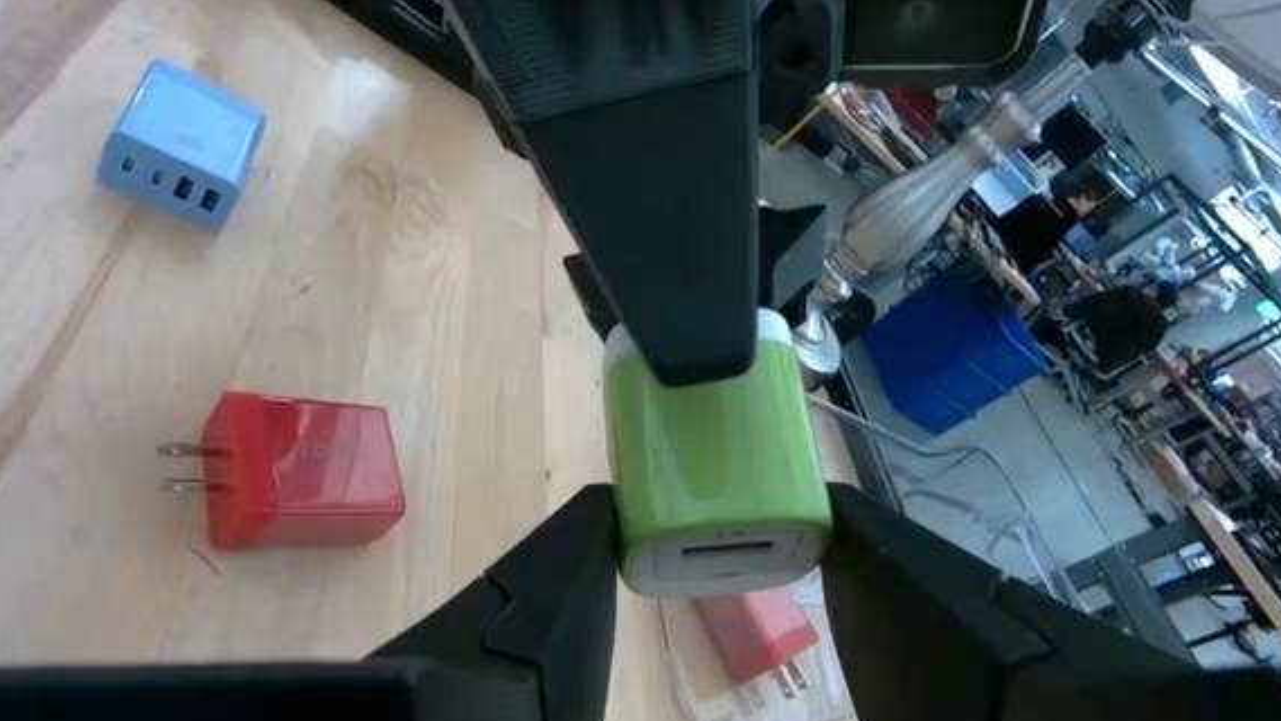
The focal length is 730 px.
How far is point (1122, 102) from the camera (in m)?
4.033
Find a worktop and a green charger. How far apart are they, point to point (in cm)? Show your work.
Worktop: at (57, 363), depth ≈ 22.3 cm
Green charger: at (712, 465), depth ≈ 9.1 cm
Difference in the image plane ≈ 19.1 cm
Depth difference = 22.3 - 9.1 = 13.2 cm
Total distance = √(difference in the image plane² + depth difference²) = √(19.1² + 13.2²) = 23.2 cm
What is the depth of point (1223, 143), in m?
3.780
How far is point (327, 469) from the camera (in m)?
0.236
